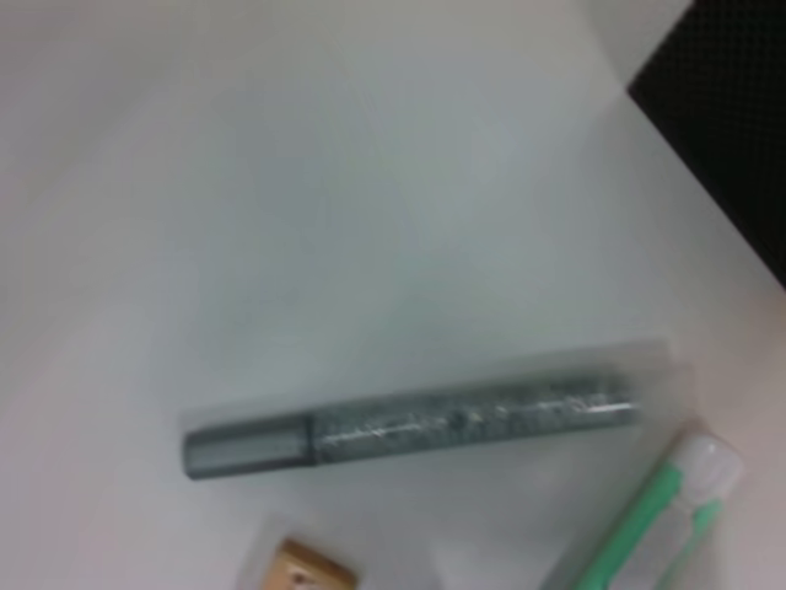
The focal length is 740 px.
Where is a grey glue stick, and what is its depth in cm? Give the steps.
Position in the image: (455, 418)
Opposite edges: (183, 452), (636, 392)
Apparent span = √((636 − 183)² + (452 − 392)²) = 457 px
True span ≈ 11.6 cm
Distance = focal length × true span / apparent span = 740 × 11.6 / 457 = 18.8 cm
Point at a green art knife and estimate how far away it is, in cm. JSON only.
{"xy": [651, 516], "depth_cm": 18.3}
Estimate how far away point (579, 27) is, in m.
0.205
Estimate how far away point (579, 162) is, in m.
0.202
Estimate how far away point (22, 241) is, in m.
0.204
